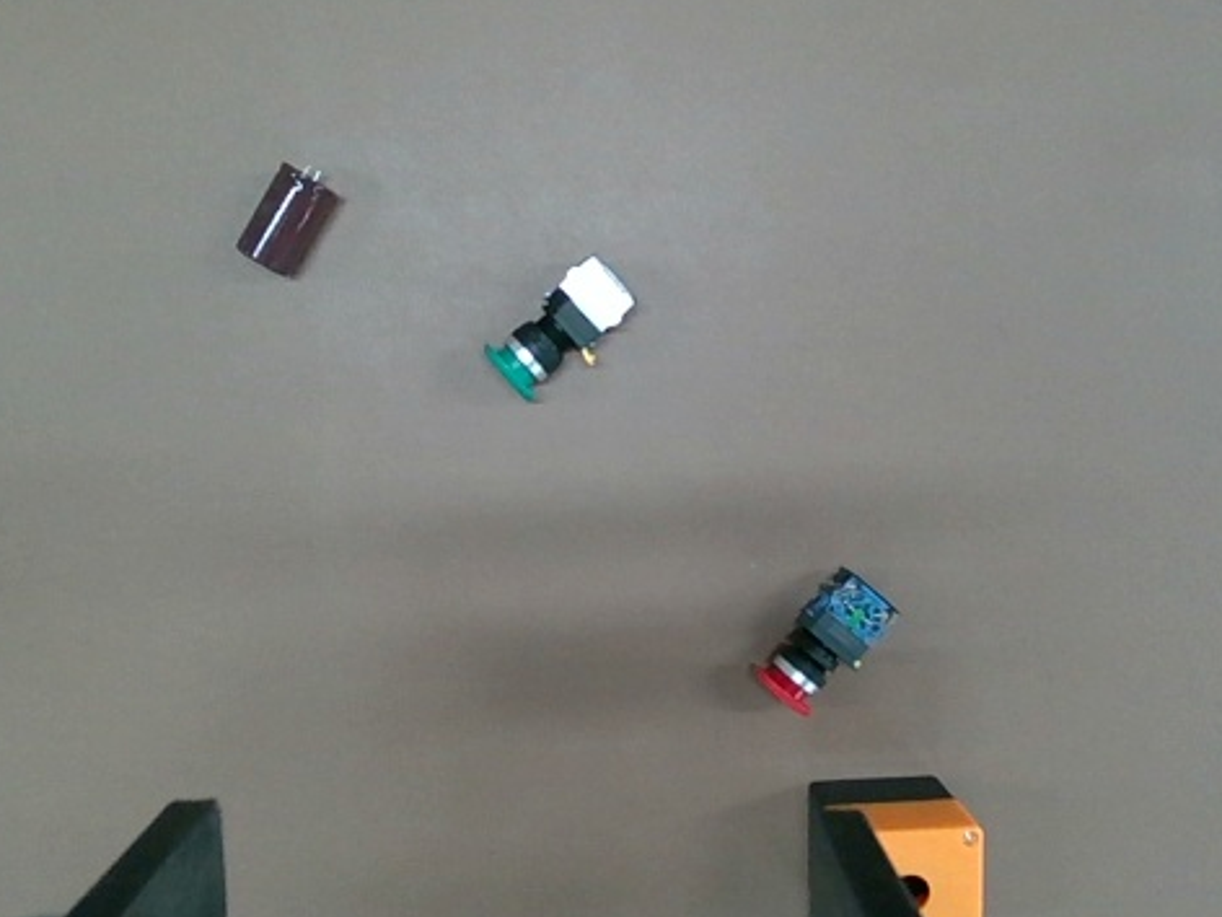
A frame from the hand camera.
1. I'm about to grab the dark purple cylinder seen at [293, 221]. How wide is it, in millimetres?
33
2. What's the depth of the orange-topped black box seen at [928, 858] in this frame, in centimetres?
51.7
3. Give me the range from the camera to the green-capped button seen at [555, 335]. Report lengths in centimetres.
52.1
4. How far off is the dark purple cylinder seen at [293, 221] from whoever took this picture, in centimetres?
51.0
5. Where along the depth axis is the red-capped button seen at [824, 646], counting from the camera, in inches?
21.4
